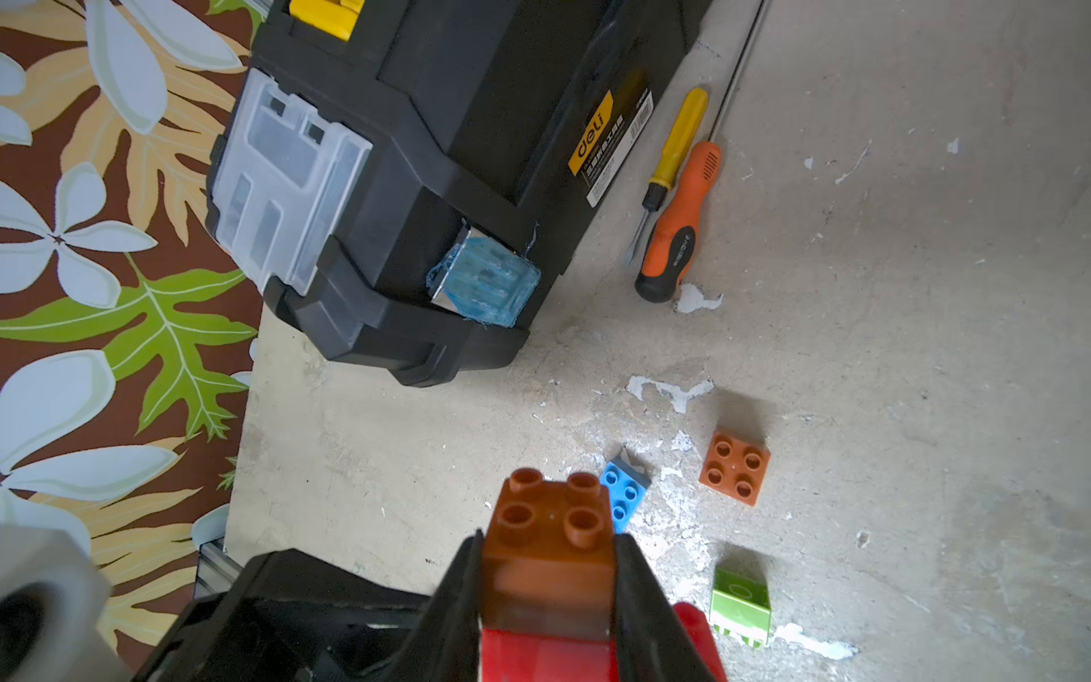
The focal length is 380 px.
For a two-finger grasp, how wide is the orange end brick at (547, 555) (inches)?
1.2 in or so.

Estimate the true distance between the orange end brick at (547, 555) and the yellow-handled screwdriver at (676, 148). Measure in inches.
Best guess: 11.1 in.

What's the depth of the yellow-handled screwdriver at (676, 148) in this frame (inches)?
Looks like 11.1 in.

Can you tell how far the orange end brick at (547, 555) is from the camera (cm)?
I'd estimate 8.5 cm.

